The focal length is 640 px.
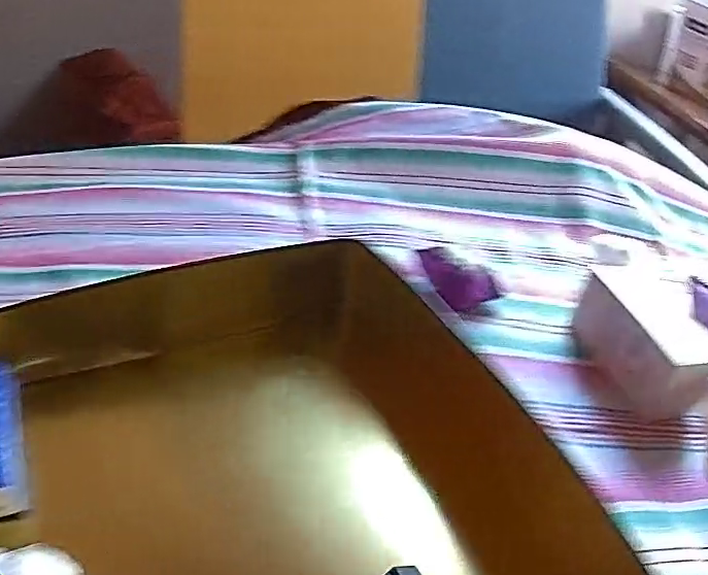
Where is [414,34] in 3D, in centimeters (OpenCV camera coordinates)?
(11.9, -41.9, 99.6)

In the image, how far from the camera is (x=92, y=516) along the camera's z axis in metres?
0.246

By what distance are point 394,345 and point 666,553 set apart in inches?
7.41

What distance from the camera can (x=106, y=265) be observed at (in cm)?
39.8

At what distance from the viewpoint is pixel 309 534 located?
0.260m

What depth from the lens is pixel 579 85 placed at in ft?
3.572

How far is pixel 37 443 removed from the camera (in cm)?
27.1

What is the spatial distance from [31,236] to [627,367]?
41.8 cm

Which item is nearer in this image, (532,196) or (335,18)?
(532,196)

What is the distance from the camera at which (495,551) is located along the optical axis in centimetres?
26.5

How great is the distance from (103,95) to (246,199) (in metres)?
0.504

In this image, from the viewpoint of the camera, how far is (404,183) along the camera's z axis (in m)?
0.548

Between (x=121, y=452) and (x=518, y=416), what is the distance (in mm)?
185

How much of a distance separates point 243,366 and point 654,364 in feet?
0.816

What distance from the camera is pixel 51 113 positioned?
0.894 meters

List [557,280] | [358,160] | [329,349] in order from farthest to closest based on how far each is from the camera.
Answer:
[358,160], [557,280], [329,349]

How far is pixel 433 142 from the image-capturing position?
57.0 cm

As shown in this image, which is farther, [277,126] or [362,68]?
[362,68]

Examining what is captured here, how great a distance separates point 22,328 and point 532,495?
258mm

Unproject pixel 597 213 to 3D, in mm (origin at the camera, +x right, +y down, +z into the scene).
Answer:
(231, -75, 567)

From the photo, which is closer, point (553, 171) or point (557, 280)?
point (557, 280)

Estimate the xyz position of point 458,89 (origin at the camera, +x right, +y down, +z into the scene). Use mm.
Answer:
(190, -340, 1047)

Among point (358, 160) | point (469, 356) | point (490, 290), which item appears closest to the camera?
point (469, 356)
